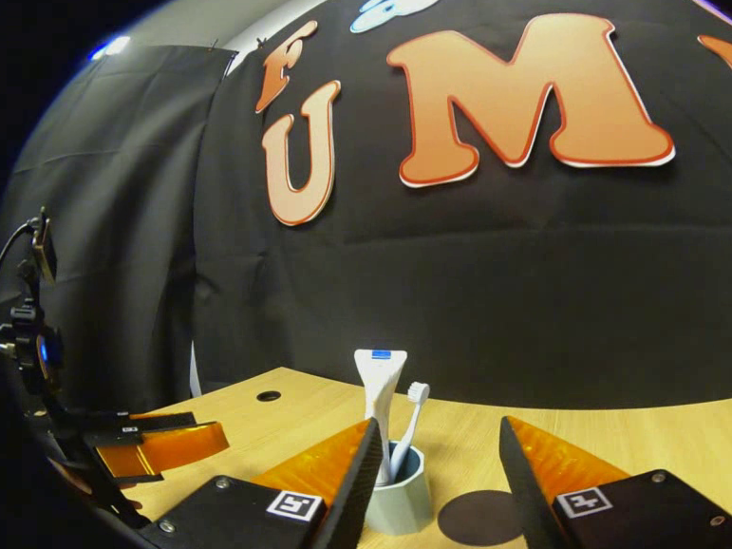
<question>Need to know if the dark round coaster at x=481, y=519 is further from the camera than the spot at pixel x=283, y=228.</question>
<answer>nope</answer>
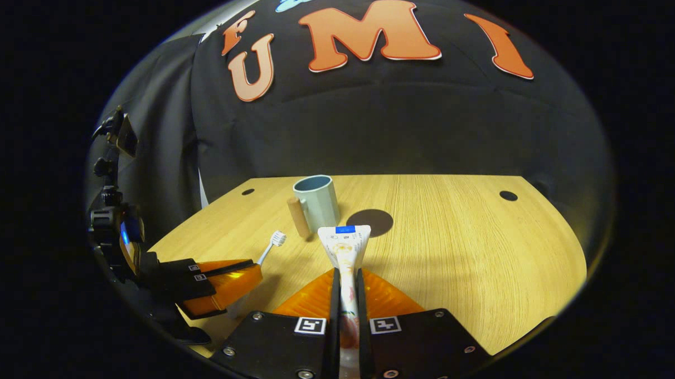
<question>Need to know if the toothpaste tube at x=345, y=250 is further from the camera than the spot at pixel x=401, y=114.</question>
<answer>nope</answer>
